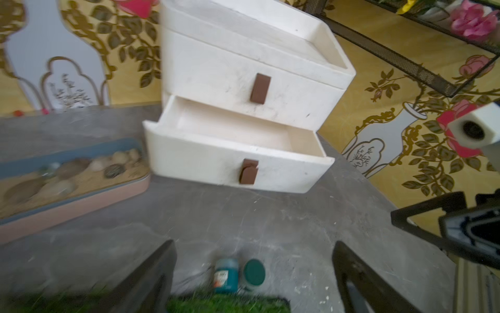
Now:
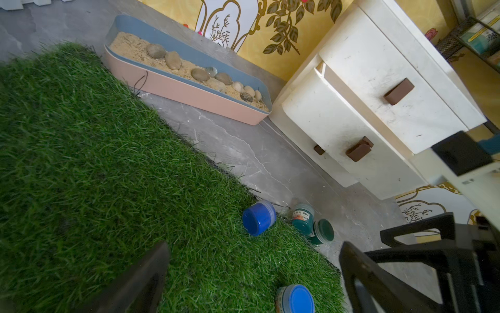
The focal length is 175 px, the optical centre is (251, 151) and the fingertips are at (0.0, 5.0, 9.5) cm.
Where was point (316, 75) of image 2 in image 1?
[149, 130]
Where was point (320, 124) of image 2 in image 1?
[196, 168]
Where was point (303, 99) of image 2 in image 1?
[158, 157]
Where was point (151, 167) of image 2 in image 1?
out of view
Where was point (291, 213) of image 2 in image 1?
[213, 278]
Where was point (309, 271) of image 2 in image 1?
out of view
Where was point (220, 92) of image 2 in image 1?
[60, 199]
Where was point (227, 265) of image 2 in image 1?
out of view
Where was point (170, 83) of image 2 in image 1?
out of view
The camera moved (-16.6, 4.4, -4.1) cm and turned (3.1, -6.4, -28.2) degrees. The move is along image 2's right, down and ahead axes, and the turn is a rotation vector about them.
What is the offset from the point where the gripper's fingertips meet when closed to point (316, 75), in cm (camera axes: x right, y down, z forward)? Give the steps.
In image 1: (149, 130)
Lens distortion: small
With the camera's turn undone = (149, 130) rotated by (-3.1, 6.4, 28.2) degrees = (192, 102)
Disparity in x = 192 - 316 = -124 px
Pixels from centre = 192 - 251 = -59 px
Depth = (focal length · move right - pixels from centre · move ahead) / disparity = (175 · (-16.6) - (-59) · (-4.1)) / (-124) = (-2905 - 241.9) / (-124) = -3146.9 / (-124) = 25.4 cm
Right of the camera ≈ 9.5 cm
Down from the camera ≈ -10.4 cm
Offset = (right, down, depth) - fingertips = (9.5, -10.4, 25.4) - (0.0, 5.0, 9.5) = (9.5, -15.4, 15.9) cm
Between the fingers? no
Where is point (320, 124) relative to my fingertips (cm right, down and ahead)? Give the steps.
In image 1: (196, 168)
Lens distortion: small
With the camera's turn undone = (196, 168) rotated by (-3.1, 6.4, 28.2) degrees = (212, 154)
Disparity in x = 212 - 320 = -108 px
Pixels from centre = 212 - 251 = -39 px
Depth = (focal length · move right - pixels from centre · move ahead) / disparity = (175 · (-16.6) - (-39) · (-4.1)) / (-108) = (-2905 - 159.9) / (-108) = -3064.9 / (-108) = 28.4 cm
Right of the camera ≈ 11.2 cm
Down from the camera ≈ -4.2 cm
Offset = (right, down, depth) - fingertips = (11.2, -4.2, 28.4) - (0.0, 5.0, 9.5) = (11.2, -9.2, 18.9) cm
Between the fingers? no
